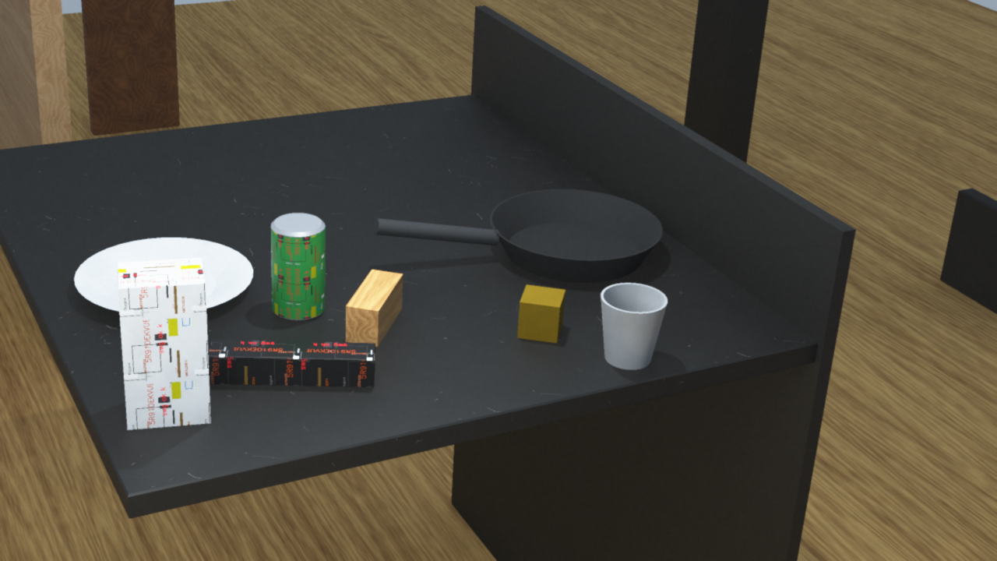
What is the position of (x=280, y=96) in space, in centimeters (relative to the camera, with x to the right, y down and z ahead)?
(-77.3, -65.2, 520.5)

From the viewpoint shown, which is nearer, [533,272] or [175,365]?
[175,365]

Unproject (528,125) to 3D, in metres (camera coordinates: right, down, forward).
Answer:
(0.050, -0.259, 2.467)

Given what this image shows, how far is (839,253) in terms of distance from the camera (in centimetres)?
179.3

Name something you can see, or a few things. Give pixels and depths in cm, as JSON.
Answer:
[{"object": "block", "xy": [541, 313], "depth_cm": 180.6}, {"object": "box", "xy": [164, 343], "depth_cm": 155.5}]

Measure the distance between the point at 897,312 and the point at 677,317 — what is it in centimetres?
220.6

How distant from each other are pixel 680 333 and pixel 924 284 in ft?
8.03

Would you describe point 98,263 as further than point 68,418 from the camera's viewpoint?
No

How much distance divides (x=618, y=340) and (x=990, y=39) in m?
5.12

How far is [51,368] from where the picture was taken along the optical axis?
344.1cm

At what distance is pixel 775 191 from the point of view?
1.89 meters

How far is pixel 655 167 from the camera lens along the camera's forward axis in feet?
7.00

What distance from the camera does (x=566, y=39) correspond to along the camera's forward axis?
6005 millimetres

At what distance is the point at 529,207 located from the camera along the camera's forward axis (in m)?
2.12

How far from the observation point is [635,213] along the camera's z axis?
2105 millimetres

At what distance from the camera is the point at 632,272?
201.0 centimetres

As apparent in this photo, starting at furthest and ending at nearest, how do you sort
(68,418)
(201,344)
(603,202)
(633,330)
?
(68,418) > (603,202) > (633,330) > (201,344)

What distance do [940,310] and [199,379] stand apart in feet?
9.26
